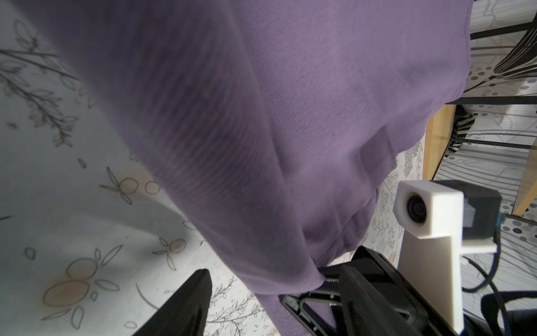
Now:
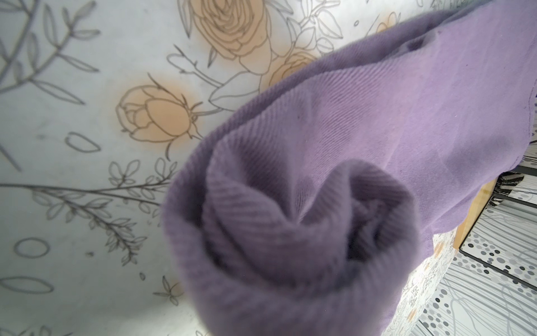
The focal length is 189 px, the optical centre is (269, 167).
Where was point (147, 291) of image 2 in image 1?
[92, 181]
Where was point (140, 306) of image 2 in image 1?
[87, 197]
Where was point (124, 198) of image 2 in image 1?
[41, 66]
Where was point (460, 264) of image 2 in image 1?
hidden
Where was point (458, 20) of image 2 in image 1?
out of view
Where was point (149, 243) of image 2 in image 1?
[82, 125]
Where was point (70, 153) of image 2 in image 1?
out of view
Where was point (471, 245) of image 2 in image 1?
hidden
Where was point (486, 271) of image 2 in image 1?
hidden
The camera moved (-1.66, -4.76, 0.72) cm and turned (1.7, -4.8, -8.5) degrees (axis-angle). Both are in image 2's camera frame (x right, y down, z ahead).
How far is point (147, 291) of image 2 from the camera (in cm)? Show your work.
In image 1: (92, 181)
Lens distortion: small, but non-square pixels can throw off triangulation
Depth ≈ 7.3 cm
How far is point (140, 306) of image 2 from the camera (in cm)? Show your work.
In image 1: (87, 197)
Lens distortion: small, but non-square pixels can throw off triangulation
Depth ≈ 7.3 cm
